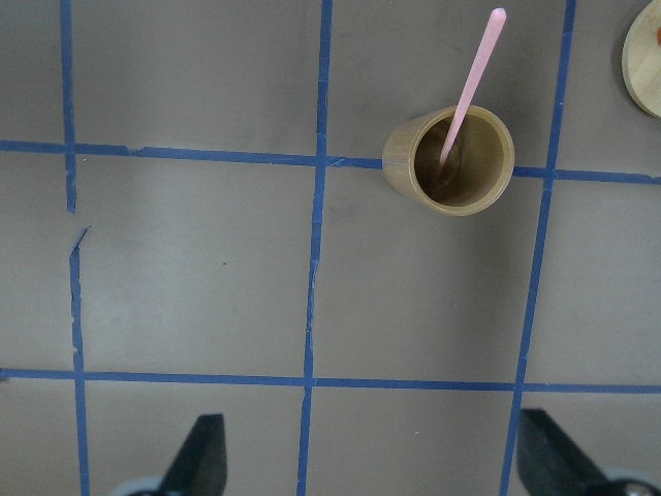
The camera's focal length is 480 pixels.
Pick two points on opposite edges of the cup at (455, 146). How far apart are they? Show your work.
Physical size ≈ 8.1 cm
Endpoints: (426, 205), (475, 106)
Apparent size = √((475 − 426)² + (205 − 106)²) = 110 px
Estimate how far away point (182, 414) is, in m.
0.529
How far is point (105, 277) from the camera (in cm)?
49.5
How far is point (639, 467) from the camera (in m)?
0.570
